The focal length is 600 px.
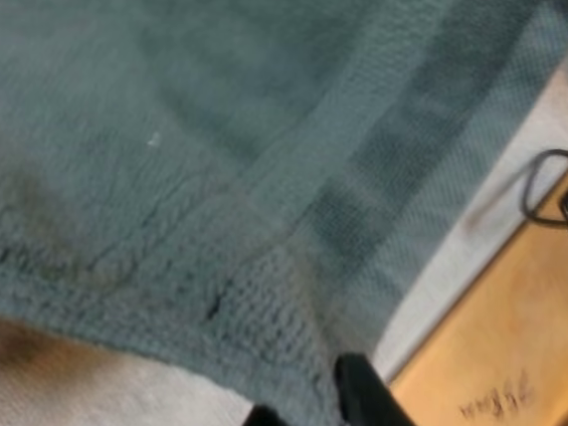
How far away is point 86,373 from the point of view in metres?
0.249

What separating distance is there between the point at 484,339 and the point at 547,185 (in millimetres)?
134

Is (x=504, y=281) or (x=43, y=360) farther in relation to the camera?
(x=504, y=281)

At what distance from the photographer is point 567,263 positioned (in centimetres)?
43.2

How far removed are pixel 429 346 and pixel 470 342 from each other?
3.4cm

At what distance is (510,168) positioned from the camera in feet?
1.372

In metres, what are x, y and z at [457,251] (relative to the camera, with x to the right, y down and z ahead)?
(0.108, 0.024, 0.377)

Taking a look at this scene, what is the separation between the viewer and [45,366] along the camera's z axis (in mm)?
241

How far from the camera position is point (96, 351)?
0.253 metres

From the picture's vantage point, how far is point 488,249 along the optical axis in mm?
394

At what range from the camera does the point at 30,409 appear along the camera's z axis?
0.236 metres

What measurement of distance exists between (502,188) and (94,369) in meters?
0.289

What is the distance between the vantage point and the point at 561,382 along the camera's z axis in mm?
407

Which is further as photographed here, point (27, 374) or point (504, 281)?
point (504, 281)

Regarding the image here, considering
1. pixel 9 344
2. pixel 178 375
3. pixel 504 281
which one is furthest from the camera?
pixel 504 281

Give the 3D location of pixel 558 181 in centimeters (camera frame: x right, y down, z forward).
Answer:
(20.1, -2.3, 44.6)

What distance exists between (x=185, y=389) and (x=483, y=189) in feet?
0.780

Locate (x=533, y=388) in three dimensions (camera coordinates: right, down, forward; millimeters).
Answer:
(162, 114, 391)

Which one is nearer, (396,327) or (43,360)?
(43,360)

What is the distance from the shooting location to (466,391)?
0.359m

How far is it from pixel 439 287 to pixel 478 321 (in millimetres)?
38

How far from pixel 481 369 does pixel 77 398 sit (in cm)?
24.0

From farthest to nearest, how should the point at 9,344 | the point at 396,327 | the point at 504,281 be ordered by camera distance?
1. the point at 504,281
2. the point at 396,327
3. the point at 9,344
